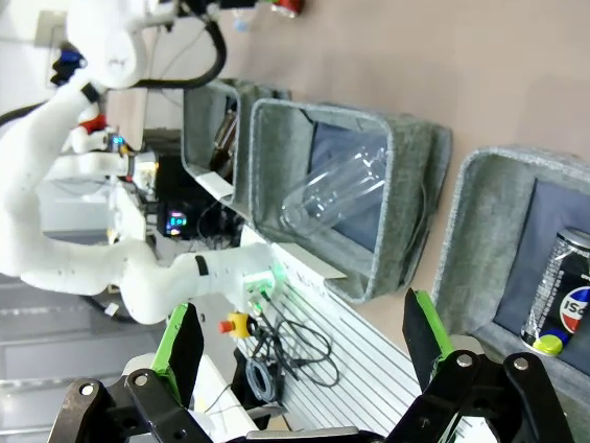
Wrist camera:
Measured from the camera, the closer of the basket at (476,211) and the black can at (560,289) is the black can.
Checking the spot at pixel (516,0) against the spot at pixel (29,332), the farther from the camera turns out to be the spot at pixel (29,332).
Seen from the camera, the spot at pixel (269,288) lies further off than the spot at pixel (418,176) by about 57.4 centimetres.
